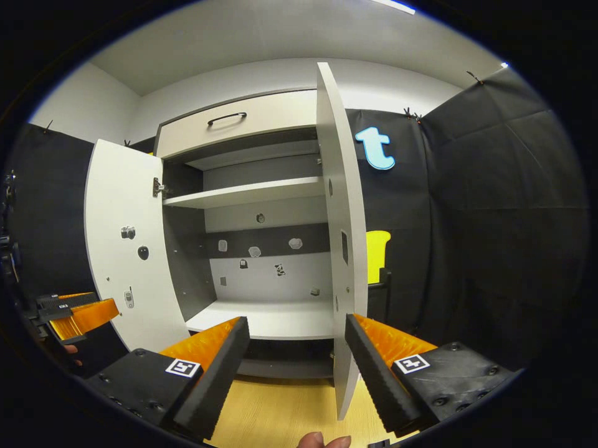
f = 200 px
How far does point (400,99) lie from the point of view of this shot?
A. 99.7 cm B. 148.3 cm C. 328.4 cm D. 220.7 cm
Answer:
A
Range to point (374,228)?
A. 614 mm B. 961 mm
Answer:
B
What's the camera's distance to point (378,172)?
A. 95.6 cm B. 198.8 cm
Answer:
A
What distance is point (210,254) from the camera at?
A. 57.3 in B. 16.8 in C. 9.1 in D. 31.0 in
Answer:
D
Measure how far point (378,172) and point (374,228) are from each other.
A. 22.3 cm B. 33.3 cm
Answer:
B
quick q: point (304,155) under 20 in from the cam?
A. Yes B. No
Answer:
B
